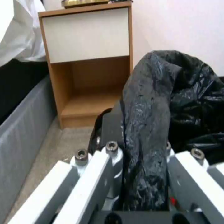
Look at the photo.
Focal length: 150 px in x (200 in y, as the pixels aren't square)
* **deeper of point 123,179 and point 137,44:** Point 137,44.
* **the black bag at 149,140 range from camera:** 0.097 m.
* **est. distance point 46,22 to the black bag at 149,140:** 0.704 m.
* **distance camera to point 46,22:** 0.654 m.
